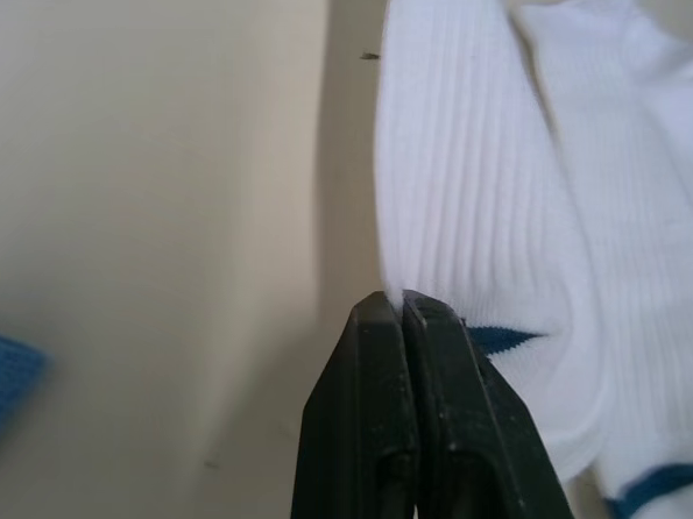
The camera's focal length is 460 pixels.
In this image, the depth of the point at 607,490 is roughly 11.5 cm.
The range from the camera to the point at 568,356 is 11.1 cm.
The point at 685,133 sits 18.3 cm from the camera.
Comparing how far the point at 662,32 and the point at 600,242 are from the camera, the nearer is the point at 600,242.
The point at 535,320 lies at roughly 10.8 cm from the camera.
